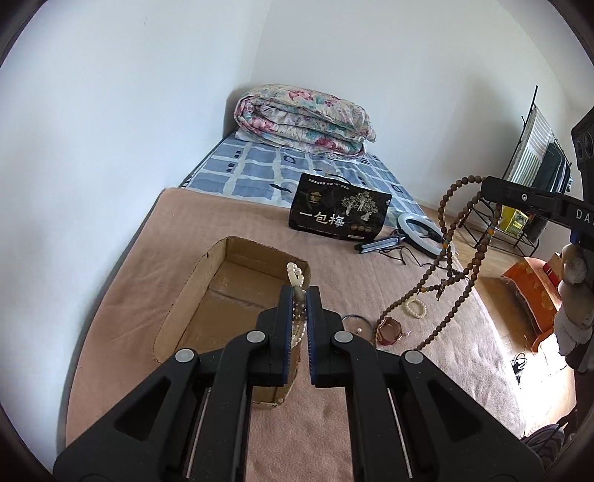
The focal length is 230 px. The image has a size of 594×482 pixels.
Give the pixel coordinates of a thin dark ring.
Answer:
(355, 323)

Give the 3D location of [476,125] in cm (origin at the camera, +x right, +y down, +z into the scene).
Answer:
(161.5, -98.2, 142.2)

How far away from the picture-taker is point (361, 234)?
1.899 ft

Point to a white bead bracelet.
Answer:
[416,308]

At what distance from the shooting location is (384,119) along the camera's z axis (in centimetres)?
146.8

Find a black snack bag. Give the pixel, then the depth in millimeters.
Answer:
(340, 211), 547 millimeters

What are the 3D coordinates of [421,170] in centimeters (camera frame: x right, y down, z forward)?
(106.4, -54.6, 172.2)

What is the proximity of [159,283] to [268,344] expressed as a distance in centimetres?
35.6

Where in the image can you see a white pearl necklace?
(295,274)

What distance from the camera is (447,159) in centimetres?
164.7

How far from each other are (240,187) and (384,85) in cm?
136.6

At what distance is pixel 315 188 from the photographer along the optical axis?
519 millimetres

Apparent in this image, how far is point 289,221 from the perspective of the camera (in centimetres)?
58.2

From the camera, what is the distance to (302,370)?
0.992 feet

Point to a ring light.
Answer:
(420,230)

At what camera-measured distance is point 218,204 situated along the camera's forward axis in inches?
22.07

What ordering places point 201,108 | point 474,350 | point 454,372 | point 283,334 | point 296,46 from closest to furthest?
point 283,334 < point 454,372 < point 474,350 < point 201,108 < point 296,46

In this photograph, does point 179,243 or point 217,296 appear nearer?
point 217,296

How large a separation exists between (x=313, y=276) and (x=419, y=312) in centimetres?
26.2

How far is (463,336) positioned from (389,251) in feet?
1.053

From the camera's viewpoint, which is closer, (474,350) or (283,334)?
(283,334)

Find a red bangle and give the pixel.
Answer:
(390,330)

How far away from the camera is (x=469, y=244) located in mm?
1602
